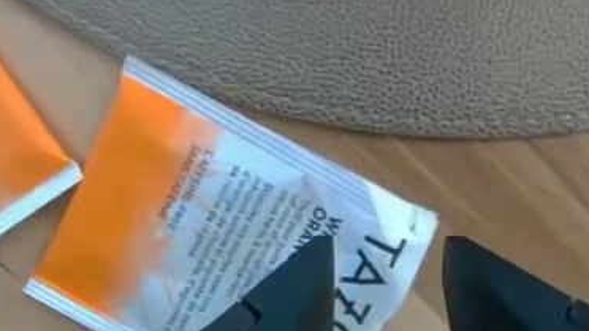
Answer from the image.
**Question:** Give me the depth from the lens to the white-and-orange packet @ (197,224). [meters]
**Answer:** 0.130 m

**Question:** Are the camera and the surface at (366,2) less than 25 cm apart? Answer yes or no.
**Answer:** Yes

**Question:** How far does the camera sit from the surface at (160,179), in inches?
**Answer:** 5.1 in

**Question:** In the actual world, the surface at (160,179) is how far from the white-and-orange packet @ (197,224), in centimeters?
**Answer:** 1.4 cm

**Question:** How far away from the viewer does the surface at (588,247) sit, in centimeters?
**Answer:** 12.0 cm

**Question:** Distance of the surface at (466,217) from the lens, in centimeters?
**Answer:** 12.2 cm

